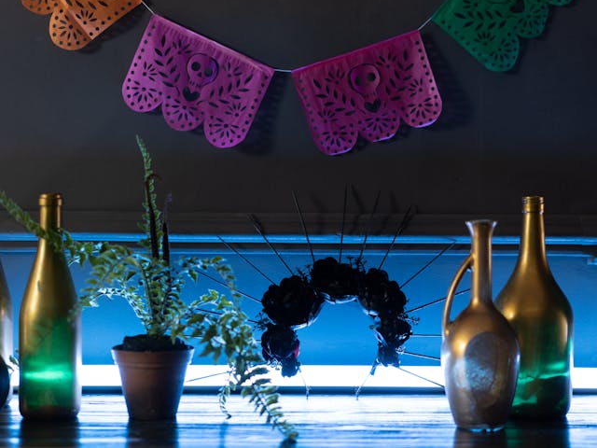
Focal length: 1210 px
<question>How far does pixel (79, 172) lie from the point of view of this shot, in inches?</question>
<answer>roughly 73.0 in</answer>
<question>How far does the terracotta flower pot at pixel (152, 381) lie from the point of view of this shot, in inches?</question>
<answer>roughly 62.9 in</answer>
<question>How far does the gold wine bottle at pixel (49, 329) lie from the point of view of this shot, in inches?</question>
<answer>roughly 63.8 in</answer>
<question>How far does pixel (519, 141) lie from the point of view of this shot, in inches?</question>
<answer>roughly 72.7 in</answer>
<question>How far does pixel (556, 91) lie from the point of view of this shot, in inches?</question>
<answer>roughly 72.8 in</answer>
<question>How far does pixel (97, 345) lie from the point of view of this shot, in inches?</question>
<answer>roughly 73.5 in</answer>
